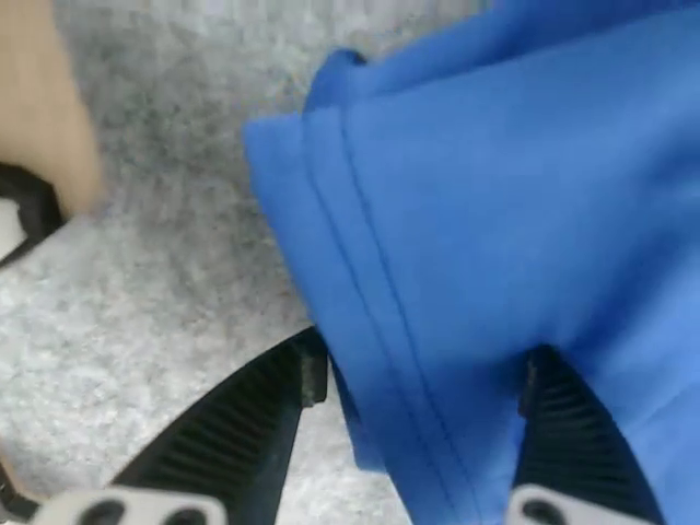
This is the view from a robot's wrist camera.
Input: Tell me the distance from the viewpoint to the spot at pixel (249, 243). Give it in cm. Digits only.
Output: 10.8
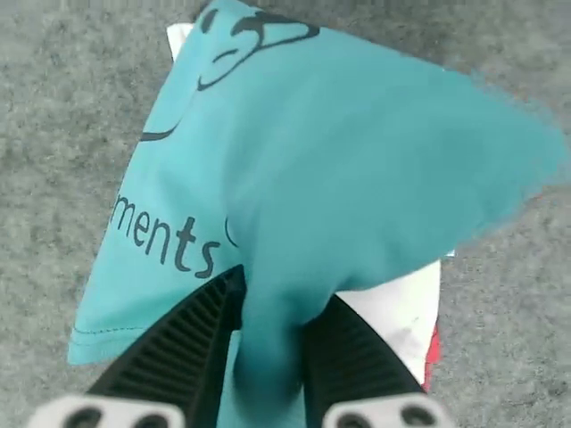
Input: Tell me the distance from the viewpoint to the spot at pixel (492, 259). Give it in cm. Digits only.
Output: 24.3
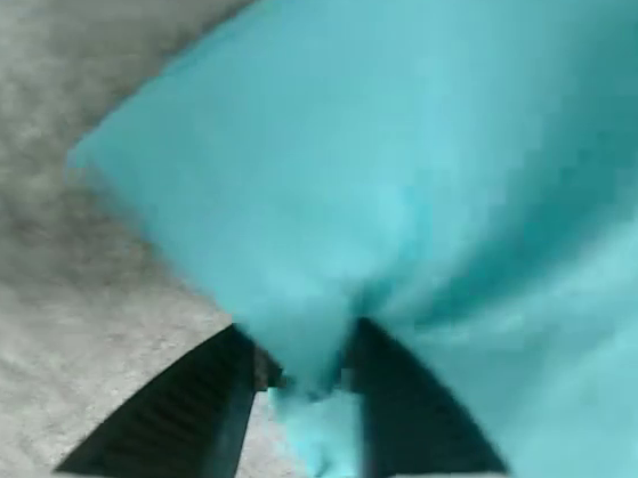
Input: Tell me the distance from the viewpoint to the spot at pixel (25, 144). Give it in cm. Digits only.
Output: 9.3
